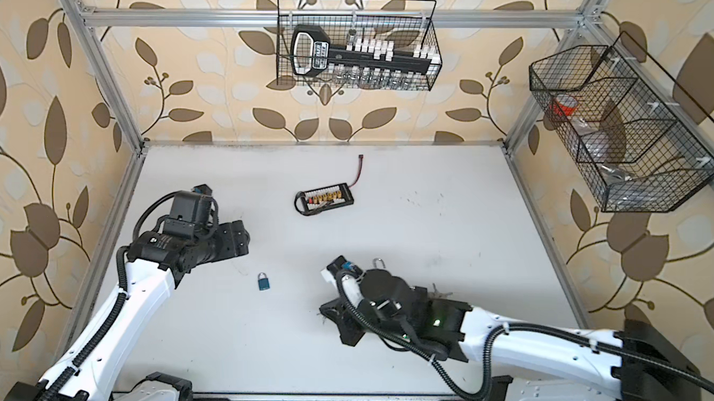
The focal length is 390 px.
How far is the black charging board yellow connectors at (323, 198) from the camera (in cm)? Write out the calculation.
Endpoints: (294, 205), (352, 192)
True size ≈ 16.5 cm
Size in the image = √((352 - 294)² + (205 - 192)²) = 59 px
Depth = focal length × true size / size in the image = 390 × 16.5 / 59 = 109.1 cm
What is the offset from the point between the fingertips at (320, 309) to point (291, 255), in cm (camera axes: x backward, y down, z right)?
2.7, -11.2, -5.6
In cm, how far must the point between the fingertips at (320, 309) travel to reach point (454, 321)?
28.1
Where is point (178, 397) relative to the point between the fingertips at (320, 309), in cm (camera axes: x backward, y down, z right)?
12.9, 10.4, -24.0
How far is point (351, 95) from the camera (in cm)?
113.9
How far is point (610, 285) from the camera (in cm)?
86.9
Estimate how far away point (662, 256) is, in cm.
74.4
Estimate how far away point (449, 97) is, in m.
1.135
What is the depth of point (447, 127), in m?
1.226
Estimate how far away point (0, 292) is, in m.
0.716
